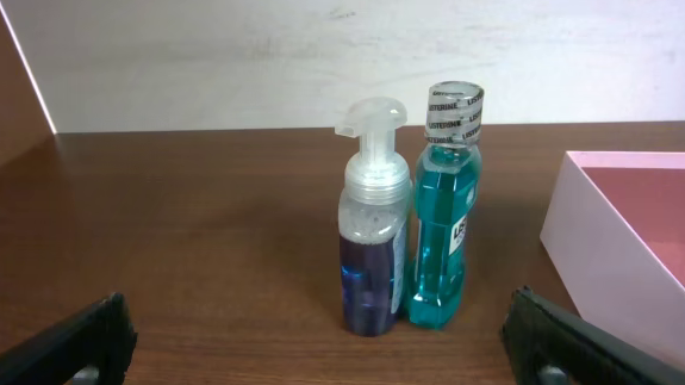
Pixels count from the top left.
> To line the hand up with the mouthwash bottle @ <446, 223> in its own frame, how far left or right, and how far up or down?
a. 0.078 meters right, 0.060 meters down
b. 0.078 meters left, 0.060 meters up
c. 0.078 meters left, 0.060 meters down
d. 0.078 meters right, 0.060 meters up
a
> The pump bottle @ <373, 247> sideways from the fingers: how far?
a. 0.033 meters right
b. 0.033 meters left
a
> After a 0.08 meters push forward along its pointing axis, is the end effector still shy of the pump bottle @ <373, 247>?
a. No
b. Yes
b
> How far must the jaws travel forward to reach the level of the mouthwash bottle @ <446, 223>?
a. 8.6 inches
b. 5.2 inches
b
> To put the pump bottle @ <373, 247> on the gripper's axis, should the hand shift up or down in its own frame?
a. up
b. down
b
